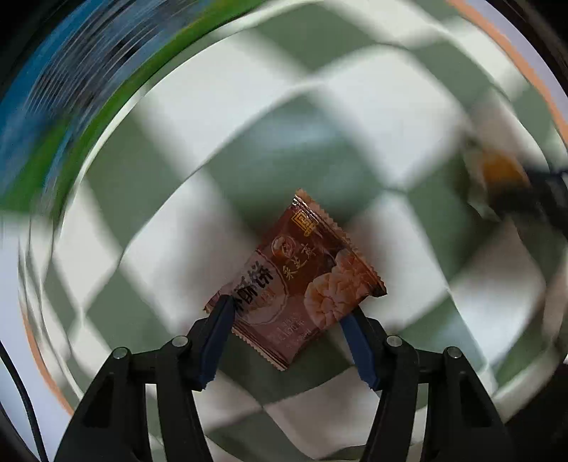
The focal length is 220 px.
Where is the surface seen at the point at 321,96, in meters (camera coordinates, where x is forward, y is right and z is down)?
(0.115, 0.024, -0.088)

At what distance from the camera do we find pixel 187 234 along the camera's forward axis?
5.29 inches

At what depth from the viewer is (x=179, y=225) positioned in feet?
0.439

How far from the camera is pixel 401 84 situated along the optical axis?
106 millimetres

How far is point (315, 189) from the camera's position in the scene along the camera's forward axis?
0.401ft

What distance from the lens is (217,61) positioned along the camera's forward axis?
10.9 centimetres

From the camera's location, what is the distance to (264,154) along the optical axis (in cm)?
12.3

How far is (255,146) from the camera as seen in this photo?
123mm

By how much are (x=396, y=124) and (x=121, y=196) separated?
0.202 metres

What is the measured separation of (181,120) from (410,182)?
0.155 metres

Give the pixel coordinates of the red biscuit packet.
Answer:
[296,275]

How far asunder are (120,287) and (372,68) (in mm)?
258

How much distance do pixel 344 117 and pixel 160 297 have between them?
18.0cm

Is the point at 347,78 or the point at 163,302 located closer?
the point at 347,78

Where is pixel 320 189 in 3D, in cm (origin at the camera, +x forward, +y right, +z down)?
(12.2, 2.1, -2.8)

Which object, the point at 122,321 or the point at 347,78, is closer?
the point at 347,78

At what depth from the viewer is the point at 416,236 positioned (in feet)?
0.395
